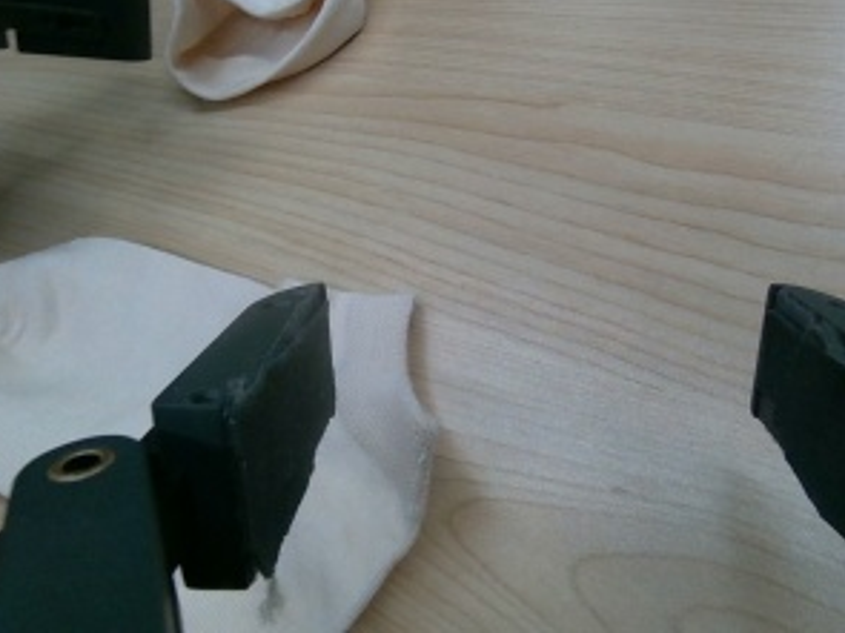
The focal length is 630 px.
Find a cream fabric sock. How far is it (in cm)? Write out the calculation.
Location: (270, 1)
Edge pixels: (173, 22), (362, 22)
Apparent size = 362 - 173 = 189 px
True size: about 7.7 cm
Depth = focal length * true size / apparent size = 630 * 7.7 / 189 = 25.7 cm
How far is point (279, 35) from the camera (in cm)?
25.5
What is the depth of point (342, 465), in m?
0.15
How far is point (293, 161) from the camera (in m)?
0.22
